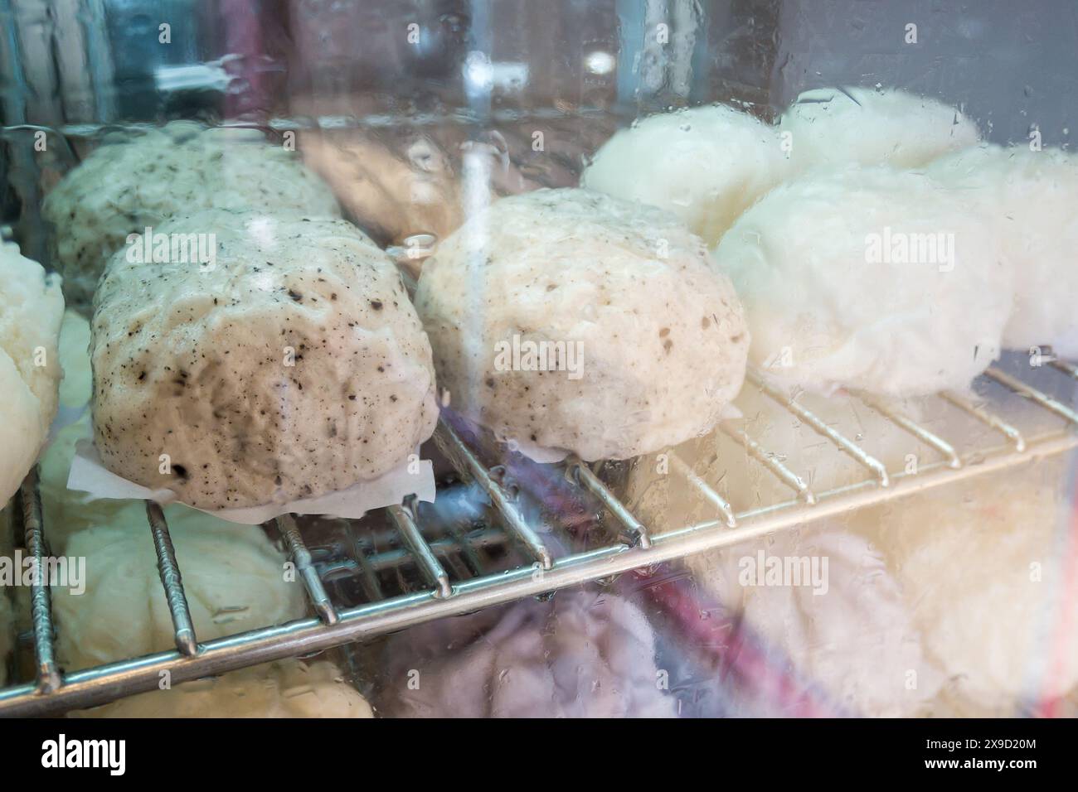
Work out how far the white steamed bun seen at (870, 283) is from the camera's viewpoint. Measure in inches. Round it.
16
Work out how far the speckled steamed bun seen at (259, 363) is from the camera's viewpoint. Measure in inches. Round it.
13
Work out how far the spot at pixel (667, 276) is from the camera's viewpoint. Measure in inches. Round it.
15
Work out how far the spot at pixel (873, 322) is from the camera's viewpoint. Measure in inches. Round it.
16
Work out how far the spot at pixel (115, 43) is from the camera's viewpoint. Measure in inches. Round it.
15
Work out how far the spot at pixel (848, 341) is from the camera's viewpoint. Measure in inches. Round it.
16
